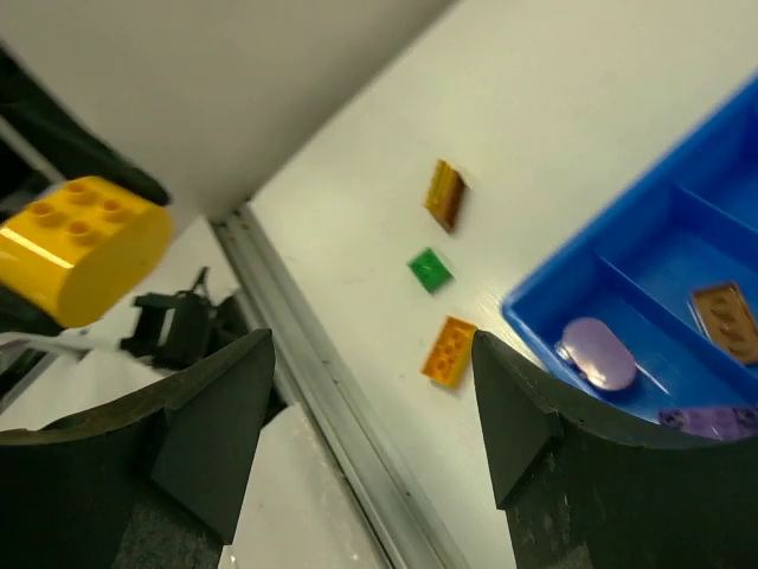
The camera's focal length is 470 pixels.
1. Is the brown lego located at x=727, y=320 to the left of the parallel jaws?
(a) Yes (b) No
(b) No
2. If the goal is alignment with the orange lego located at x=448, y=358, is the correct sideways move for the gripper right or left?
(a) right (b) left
(a) right
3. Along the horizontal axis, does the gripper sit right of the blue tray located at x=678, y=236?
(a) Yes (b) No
(b) No
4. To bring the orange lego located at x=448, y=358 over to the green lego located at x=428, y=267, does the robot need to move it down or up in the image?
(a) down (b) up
(b) up
